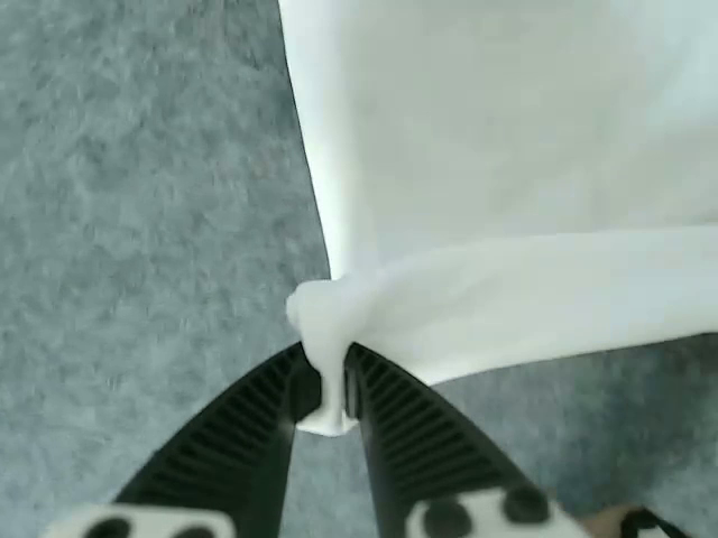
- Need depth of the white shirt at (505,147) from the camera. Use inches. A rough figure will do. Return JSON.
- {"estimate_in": 7}
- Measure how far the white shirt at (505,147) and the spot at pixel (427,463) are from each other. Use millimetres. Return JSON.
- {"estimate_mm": 118}
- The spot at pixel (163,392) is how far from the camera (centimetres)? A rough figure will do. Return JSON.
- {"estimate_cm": 22}
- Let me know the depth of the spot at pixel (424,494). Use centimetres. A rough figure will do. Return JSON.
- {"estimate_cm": 8}
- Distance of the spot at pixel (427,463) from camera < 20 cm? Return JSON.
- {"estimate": true}
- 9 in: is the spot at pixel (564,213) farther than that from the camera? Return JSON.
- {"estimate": false}
